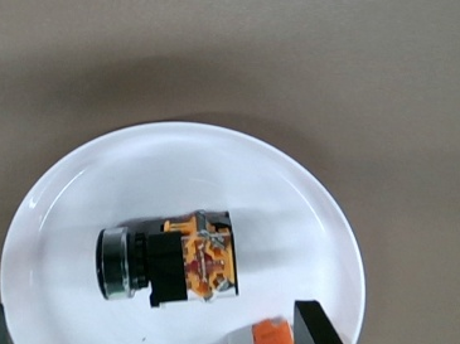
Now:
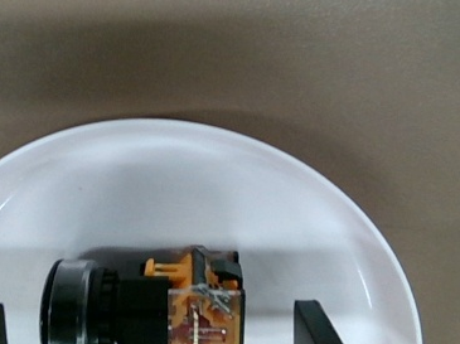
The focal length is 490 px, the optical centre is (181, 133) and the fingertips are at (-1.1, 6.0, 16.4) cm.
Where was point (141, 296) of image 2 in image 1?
[163, 244]
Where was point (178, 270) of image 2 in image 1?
[187, 226]
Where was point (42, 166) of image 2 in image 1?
[83, 166]
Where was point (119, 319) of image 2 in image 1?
[150, 260]
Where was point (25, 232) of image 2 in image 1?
[77, 213]
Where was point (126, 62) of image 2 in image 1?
[135, 85]
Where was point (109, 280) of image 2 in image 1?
[139, 238]
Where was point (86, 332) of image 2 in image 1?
[128, 274]
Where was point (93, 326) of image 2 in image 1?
[133, 269]
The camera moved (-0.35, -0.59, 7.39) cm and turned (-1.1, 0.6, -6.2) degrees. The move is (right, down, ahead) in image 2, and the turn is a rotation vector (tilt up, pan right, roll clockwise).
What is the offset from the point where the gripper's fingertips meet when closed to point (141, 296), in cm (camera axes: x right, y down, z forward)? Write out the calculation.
Same point in image 1: (163, 244)
Lens distortion: small
With the camera's turn undone = (163, 244) rotated by (1.1, -0.6, 6.2) degrees = (147, 231)
Shift in y = 231 - 296 = -65 px
Pixels from centre = 231 - 133 = 98 px
Depth = (focal length × move down - pixels from centre × move ahead) / shift = (490 × (-0.59) - 98 × 7.39) / (-65) = (-289.1 - 724.22) / (-65) = -1013.32 / (-65) = 15.6 cm
Right of the camera = (x - centre x) × depth / focal length = (141 - 181) × 15.6 / 490 = -1.3 cm
Down from the camera = (y - centre y) × depth / focal length = (296 - 133) × 15.6 / 490 = 5.2 cm
Offset = (right, down, depth) - fingertips = (-1.3, 5.2, 15.6) - (-1.1, 6.0, 16.4) = (-0.2, -0.8, -0.8) cm
Between the fingers? yes
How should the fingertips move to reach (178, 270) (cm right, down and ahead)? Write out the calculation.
Same point in image 1: (187, 226)
Lens distortion: small
With the camera's turn undone = (187, 226) rotated by (1.1, -0.6, 6.2) degrees = (172, 216)
Shift in y = 216 - 270 = -54 px
Pixels from centre = 216 - 133 = 83 px
Depth = (focal length × move down - pixels from centre × move ahead) / shift = (490 × (-0.59) - 83 × 7.39) / (-54) = (-289.1 - 613.37) / (-54) = -902.47 / (-54) = 16.7 cm
Right of the camera = (x - centre x) × depth / focal length = (178 - 181) × 16.7 / 490 = -0.1 cm
Down from the camera = (y - centre y) × depth / focal length = (270 - 133) × 16.7 / 490 = 4.7 cm
Offset = (right, down, depth) - fingertips = (-0.1, 4.7, 16.7) - (-1.1, 6.0, 16.4) = (1.0, -1.3, 0.3) cm
Between the fingers? maybe
